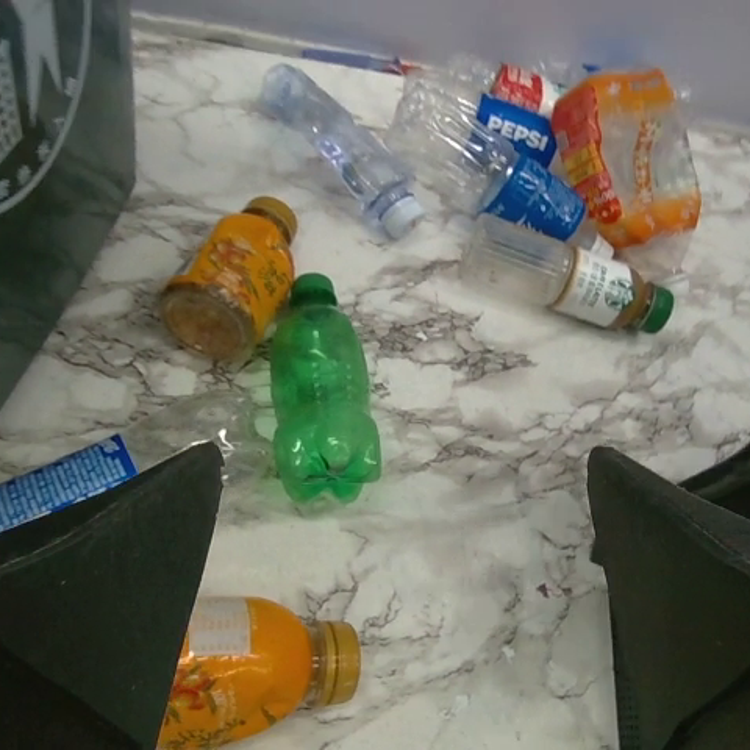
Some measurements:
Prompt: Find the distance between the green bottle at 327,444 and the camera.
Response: About 324mm

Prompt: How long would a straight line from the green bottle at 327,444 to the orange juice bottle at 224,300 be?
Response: About 106mm

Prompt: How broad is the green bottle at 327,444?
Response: About 57mm

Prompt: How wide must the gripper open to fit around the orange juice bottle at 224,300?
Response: About 57mm

